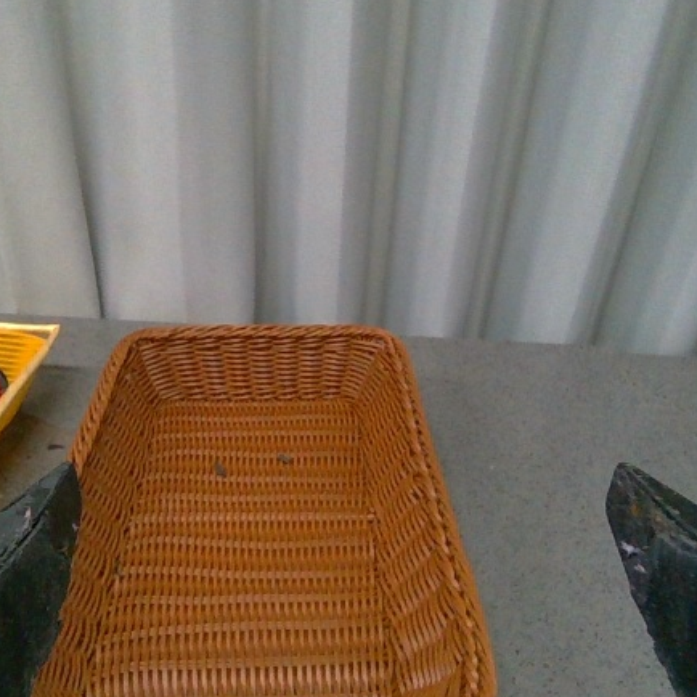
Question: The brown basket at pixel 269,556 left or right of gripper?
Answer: left

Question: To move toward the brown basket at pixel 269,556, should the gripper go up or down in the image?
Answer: down

